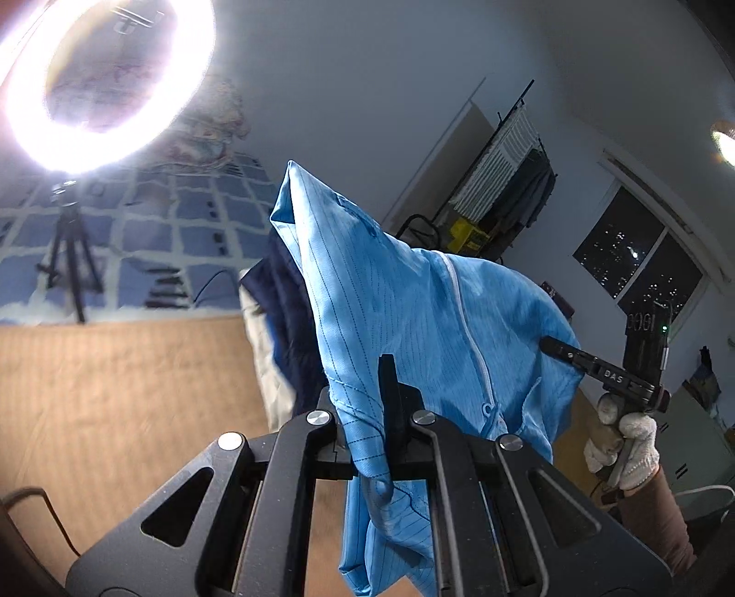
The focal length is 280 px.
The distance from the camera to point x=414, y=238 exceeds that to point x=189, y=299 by 188.3 cm.
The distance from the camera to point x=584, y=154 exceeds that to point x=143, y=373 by 221.3 cm.
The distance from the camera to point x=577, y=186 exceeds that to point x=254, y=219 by 188.2 cm.
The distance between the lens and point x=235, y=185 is 86.3 cm.
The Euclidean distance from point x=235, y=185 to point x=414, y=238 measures 168.3 cm.
